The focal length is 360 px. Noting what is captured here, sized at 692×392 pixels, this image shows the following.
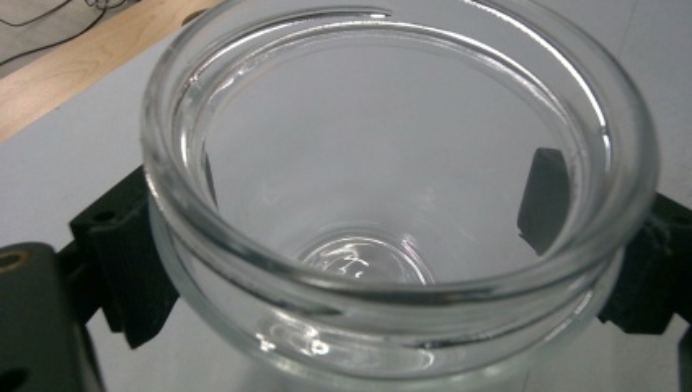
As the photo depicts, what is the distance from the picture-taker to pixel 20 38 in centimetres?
130.7

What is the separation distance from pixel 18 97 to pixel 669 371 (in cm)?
42.5

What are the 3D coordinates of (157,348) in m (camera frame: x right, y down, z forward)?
(-0.077, 0.062, 0.144)

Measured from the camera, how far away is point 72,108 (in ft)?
0.75

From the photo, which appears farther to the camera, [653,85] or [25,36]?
[25,36]

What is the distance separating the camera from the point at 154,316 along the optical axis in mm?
75

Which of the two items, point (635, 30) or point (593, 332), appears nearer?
point (593, 332)

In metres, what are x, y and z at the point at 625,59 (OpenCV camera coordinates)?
(0.196, -0.096, 0.246)

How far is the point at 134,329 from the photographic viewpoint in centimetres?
7.4

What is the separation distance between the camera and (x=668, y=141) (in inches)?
7.98

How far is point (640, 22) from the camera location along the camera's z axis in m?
0.27

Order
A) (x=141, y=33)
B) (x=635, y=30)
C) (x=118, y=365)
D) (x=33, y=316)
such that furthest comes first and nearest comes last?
1. (x=141, y=33)
2. (x=635, y=30)
3. (x=118, y=365)
4. (x=33, y=316)

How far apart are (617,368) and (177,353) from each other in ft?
0.57

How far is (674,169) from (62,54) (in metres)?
0.45

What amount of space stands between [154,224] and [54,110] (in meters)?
0.22

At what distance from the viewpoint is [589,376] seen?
0.14 m

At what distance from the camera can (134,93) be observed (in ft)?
0.77

